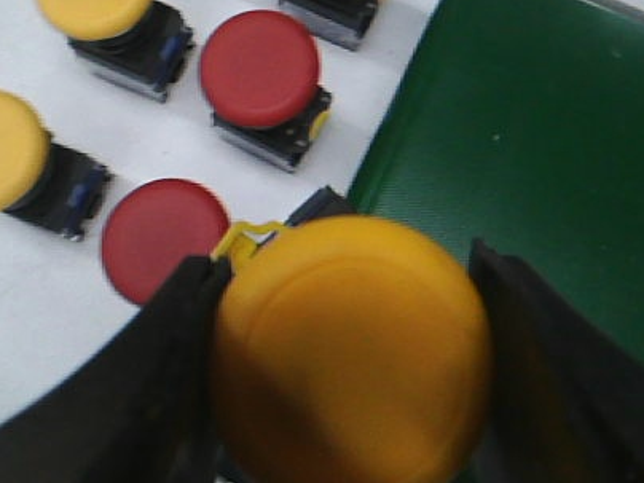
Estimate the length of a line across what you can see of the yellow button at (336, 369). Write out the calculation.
Real span: about 3.8 cm
Opposite edges: (211, 369), (490, 369)
Apparent span = 490 - 211 = 279 px
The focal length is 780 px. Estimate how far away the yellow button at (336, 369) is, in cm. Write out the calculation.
Depth = focal length * real span / apparent span = 780 * 3.8 / 279 = 10.6 cm
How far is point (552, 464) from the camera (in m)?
0.087
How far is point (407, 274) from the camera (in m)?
0.105
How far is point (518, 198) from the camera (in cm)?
23.7
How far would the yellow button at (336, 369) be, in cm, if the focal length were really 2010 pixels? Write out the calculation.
Depth = focal length * real span / apparent span = 2010 * 3.8 / 279 = 27.4 cm
